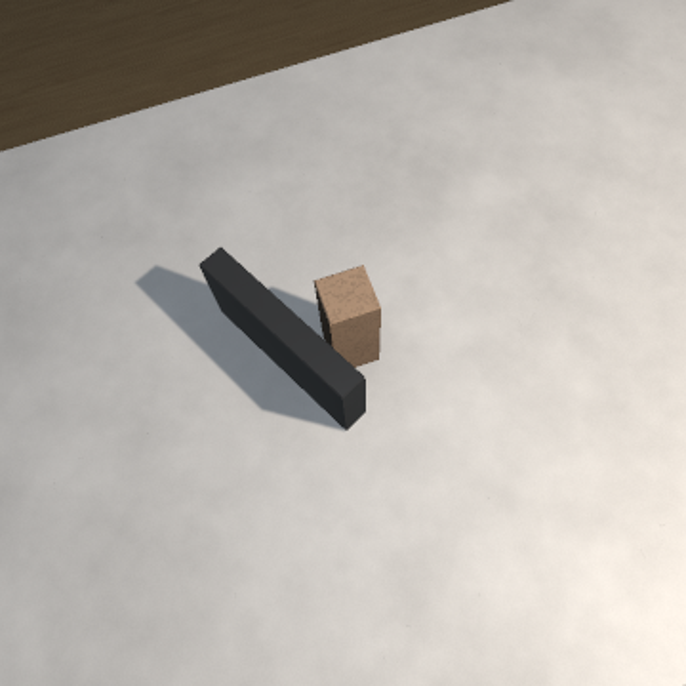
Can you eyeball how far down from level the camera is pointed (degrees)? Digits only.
66

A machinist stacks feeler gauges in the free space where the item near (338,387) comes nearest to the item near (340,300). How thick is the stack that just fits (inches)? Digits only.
0.2

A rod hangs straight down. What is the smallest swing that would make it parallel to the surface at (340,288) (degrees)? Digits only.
90

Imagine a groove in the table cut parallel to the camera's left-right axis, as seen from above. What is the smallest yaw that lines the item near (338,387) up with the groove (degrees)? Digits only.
45

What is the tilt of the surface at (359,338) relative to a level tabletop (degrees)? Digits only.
90

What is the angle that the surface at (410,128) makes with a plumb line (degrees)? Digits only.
90

